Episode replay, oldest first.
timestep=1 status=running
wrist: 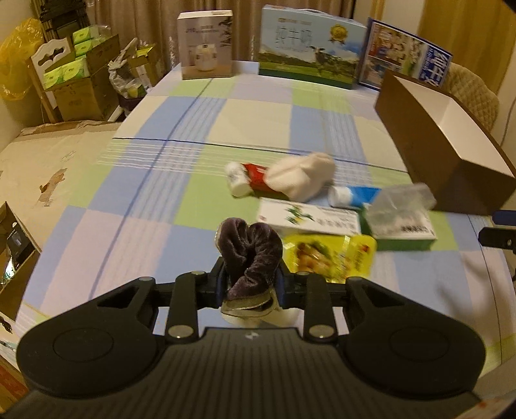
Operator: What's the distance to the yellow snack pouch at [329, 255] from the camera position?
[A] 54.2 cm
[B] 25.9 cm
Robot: B
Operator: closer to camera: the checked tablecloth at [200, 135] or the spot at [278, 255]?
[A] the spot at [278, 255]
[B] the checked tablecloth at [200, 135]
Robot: A
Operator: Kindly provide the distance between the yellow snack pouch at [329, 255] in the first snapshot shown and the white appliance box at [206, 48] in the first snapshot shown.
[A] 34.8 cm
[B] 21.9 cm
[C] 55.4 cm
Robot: C
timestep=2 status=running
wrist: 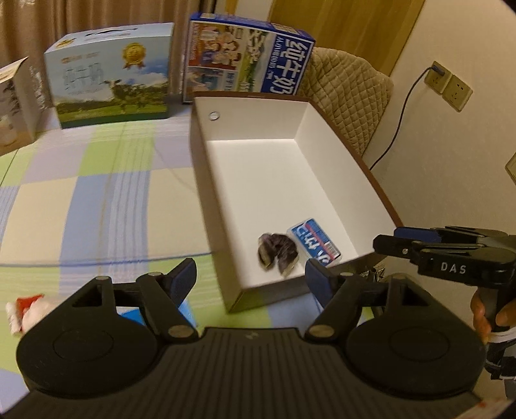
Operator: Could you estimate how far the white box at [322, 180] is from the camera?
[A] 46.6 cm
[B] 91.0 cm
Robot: A
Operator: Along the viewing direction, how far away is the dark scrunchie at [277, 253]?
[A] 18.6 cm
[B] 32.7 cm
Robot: B
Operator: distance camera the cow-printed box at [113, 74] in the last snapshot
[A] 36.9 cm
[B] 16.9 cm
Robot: A
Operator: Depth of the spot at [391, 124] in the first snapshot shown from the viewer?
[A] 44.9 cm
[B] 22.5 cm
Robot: A
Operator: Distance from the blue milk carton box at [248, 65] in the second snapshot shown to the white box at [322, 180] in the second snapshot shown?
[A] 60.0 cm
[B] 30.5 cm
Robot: B
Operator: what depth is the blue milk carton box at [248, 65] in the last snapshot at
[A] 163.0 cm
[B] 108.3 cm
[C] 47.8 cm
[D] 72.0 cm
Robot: C
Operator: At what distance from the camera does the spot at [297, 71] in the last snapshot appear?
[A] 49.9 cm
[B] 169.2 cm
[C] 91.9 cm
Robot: A
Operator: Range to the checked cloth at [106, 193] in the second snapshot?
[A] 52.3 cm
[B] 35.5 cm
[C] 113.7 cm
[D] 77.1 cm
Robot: B
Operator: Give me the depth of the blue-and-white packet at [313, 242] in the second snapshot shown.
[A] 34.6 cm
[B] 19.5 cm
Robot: A
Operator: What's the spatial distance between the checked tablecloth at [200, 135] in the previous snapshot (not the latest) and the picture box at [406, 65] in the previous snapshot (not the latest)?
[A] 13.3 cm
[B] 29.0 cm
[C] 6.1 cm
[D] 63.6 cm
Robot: D
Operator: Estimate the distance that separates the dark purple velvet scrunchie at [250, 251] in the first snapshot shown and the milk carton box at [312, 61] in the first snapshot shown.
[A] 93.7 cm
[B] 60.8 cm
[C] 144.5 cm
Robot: B
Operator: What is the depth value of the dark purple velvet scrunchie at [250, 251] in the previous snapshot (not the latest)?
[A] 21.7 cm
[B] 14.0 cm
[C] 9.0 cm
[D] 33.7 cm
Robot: B
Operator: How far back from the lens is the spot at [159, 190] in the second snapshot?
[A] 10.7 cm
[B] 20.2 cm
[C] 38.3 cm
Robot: C
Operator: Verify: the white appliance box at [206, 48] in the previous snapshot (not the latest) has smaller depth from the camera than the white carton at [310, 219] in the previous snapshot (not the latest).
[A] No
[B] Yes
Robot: A
